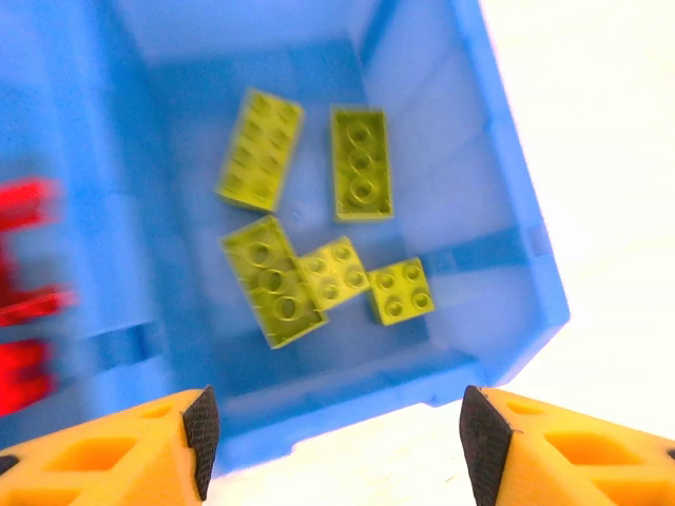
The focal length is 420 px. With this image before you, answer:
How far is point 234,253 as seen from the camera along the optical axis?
8.72 inches

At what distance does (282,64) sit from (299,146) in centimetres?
5.2

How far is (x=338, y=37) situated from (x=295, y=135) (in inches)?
2.73

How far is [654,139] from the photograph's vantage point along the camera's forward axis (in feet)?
0.996

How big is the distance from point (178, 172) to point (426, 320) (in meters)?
0.172

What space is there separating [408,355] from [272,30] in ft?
0.686

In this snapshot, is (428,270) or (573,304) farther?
(573,304)

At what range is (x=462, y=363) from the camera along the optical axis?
0.206 meters

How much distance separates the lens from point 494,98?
0.515 feet

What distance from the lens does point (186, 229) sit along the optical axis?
0.236 metres

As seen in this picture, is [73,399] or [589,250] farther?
[589,250]

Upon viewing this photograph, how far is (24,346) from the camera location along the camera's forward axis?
20.1 centimetres

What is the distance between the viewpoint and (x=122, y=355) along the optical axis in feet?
0.408

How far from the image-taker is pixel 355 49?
0.262m

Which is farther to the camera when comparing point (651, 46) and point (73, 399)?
point (651, 46)

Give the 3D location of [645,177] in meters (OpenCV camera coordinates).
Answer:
(0.228, -0.056, 0.299)

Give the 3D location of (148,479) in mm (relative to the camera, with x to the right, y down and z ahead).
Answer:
(-27, 33, 60)
